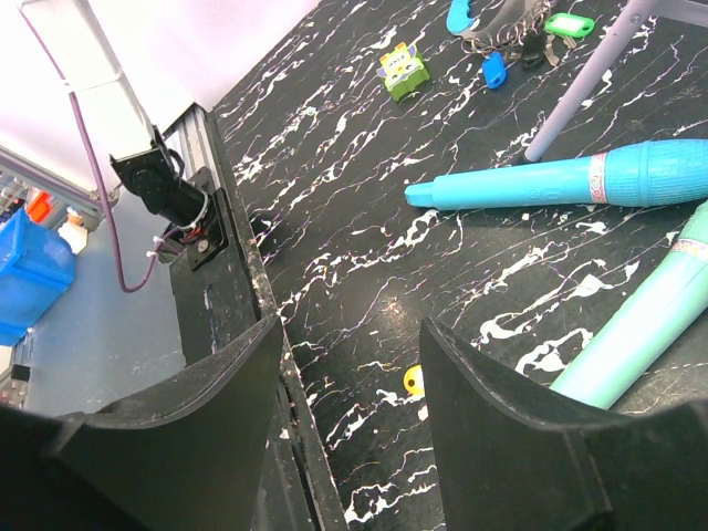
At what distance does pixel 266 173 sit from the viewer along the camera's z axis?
0.612m

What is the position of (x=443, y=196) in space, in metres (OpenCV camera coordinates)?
(0.079, -0.065, 0.386)

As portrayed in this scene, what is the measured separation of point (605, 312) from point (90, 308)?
2.553 feet

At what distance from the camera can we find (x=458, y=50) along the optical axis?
0.496m

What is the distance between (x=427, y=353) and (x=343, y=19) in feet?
2.226

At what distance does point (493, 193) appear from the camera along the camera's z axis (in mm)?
357

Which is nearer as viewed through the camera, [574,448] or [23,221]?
[574,448]

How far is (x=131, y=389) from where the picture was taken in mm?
576

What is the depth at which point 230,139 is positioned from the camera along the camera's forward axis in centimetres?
71.2

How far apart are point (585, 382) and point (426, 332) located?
0.177 meters

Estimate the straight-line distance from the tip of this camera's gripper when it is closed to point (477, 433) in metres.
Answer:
0.072

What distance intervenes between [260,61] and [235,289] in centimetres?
45.7

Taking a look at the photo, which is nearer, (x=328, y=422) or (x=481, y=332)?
(x=481, y=332)

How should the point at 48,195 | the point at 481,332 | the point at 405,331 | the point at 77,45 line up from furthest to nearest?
the point at 48,195
the point at 77,45
the point at 405,331
the point at 481,332

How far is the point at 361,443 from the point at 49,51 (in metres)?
0.487

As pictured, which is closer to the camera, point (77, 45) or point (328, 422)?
point (328, 422)

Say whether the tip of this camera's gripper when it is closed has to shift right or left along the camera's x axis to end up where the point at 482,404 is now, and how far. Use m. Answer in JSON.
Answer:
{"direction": "right", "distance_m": 0.025}

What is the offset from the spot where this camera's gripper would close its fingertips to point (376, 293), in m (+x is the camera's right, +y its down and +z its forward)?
(0.023, 0.003, 0.267)

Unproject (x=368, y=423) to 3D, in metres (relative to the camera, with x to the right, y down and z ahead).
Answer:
(0.012, 0.129, 0.365)

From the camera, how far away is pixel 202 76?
812 mm

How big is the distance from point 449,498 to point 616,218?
292 millimetres

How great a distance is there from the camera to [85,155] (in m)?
0.837

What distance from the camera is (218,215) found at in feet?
2.047

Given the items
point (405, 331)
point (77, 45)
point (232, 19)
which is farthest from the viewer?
point (232, 19)

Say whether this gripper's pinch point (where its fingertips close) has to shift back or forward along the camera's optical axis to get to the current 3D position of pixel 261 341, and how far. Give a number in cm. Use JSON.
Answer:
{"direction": "back", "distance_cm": 3.1}

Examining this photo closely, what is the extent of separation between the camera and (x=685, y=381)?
260 mm

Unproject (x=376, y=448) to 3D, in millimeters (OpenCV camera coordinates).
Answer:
(18, 145, 352)
